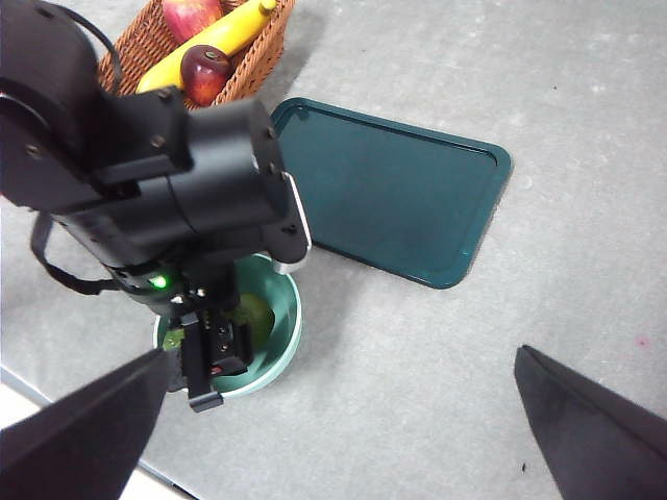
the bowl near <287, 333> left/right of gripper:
left
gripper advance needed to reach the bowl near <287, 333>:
22.8 centimeters
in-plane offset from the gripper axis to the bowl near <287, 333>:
left by 4.5 centimeters and down by 13.2 centimeters
